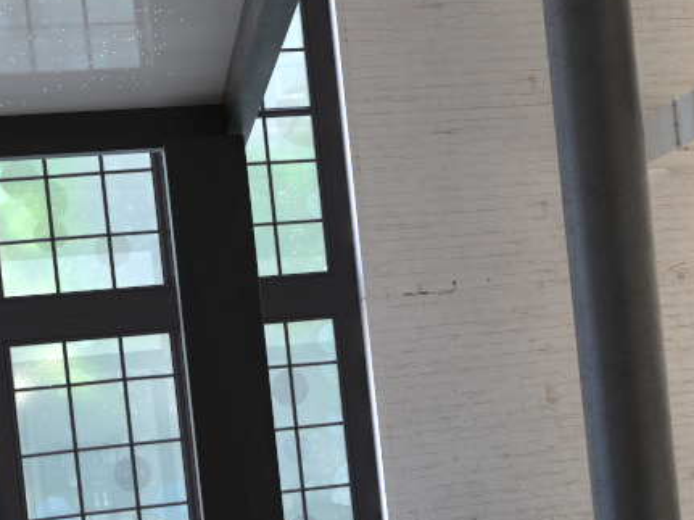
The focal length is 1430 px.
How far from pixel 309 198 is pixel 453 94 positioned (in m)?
1.19

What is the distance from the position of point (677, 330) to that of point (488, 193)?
162 centimetres

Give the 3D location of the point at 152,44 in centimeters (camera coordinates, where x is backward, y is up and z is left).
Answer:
(-254, 36, 33)

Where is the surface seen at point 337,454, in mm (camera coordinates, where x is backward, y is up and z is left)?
(-9676, -1322, 68)

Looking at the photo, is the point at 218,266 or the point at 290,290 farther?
the point at 290,290

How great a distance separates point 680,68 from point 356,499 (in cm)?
373

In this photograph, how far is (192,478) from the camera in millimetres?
9499

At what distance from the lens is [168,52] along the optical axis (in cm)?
260

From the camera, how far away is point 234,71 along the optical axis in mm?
2626

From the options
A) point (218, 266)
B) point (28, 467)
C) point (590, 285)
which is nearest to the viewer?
point (218, 266)

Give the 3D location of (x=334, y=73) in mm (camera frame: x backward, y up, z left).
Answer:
(-9890, 1247, 76)

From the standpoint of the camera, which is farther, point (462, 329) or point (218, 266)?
point (462, 329)

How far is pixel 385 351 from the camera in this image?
31.1ft

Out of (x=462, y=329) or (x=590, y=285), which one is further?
(x=462, y=329)

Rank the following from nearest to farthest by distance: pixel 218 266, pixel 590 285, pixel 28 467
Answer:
pixel 218 266
pixel 590 285
pixel 28 467

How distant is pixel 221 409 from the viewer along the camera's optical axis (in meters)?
2.86

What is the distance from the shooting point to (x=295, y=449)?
31.6ft

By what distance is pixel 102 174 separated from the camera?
9.66 metres

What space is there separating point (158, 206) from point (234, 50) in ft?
23.5

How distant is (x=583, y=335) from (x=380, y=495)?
2.02 meters

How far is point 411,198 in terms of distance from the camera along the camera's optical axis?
961 centimetres

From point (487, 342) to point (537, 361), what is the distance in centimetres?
37

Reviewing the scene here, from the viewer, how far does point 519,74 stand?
386 inches
